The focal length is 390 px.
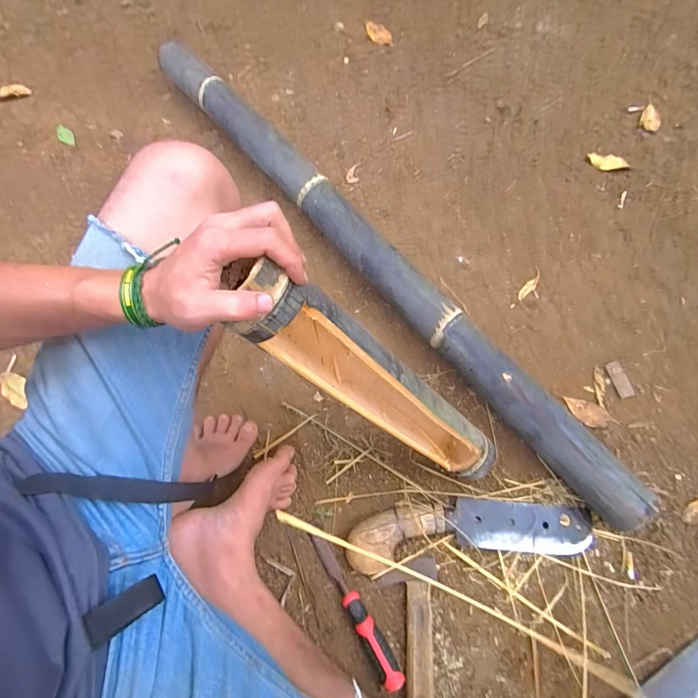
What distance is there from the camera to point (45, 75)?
1.00 metres

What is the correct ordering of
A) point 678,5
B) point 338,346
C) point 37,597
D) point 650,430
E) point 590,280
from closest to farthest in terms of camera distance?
1. point 37,597
2. point 338,346
3. point 650,430
4. point 590,280
5. point 678,5

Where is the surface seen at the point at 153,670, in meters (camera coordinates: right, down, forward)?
(-0.174, 0.287, 0.350)

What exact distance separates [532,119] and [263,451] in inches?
36.97

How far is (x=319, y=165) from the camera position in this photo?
89.1cm

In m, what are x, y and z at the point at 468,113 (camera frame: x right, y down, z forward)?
(0.285, -0.561, 0.933)

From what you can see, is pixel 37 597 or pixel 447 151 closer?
pixel 37 597

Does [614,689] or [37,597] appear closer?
[37,597]

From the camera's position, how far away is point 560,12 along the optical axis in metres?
1.02

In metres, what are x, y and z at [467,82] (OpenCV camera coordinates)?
(0.291, -0.655, 0.966)

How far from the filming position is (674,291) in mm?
764

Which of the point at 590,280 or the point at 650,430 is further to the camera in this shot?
the point at 590,280

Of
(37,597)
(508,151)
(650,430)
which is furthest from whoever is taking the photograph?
(508,151)

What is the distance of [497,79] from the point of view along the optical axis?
96.1 centimetres

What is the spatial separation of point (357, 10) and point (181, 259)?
1.14m

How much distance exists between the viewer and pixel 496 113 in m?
0.93

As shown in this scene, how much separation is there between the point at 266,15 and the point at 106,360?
1.14 m

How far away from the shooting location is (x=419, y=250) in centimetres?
82.0

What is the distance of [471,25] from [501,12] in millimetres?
88

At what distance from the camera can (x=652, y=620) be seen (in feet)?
1.88

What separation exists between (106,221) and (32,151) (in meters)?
0.79

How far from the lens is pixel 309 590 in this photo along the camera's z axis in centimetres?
58.8

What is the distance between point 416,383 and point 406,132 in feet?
2.30
